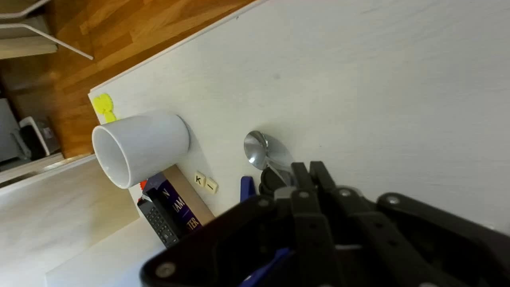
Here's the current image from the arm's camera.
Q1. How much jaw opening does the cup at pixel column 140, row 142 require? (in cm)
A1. About 7.6 centimetres across.

